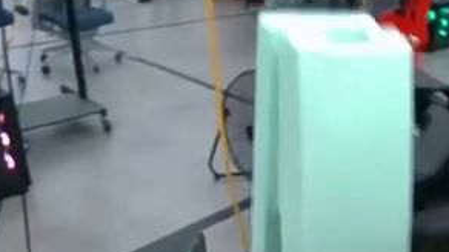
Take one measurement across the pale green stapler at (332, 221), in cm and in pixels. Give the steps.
Actual size ≈ 4.2 cm
Edge pixels: (253, 220), (411, 222)
Apparent size = √((411 − 253)² + (222 − 220)²) = 158 px
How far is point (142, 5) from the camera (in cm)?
567.4
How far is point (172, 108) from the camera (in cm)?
359.1
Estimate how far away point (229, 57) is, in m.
4.492
